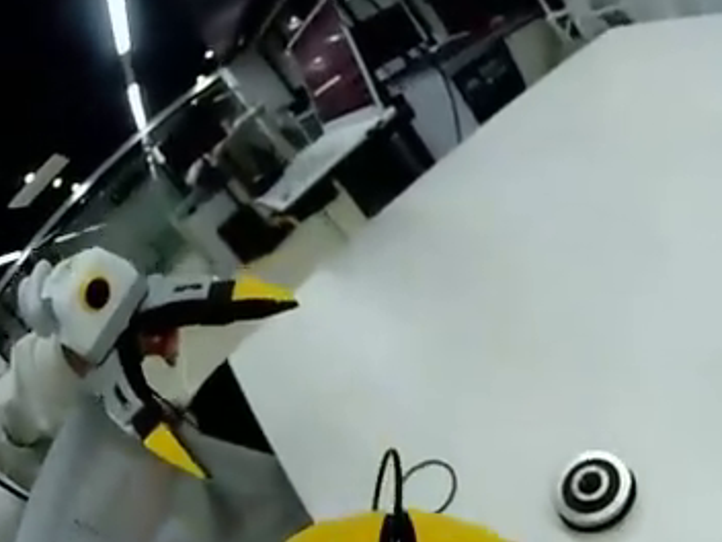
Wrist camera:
I want the one farther from the camera, the spot at (337, 52) or the spot at (279, 237).
spot at (279, 237)
I want the one farther from the camera, the spot at (70, 296) or the spot at (556, 514).
spot at (70, 296)
I want the one farther from the camera, the spot at (372, 261) or the spot at (126, 516).
spot at (372, 261)
Judge whether the spot at (612, 454) lies more than 9.9cm away from the camera. True or false?
True.
Give the 3D distance separating the spot at (279, 237) and the spot at (556, 514). Use cm. Leave out the unit.
411.2
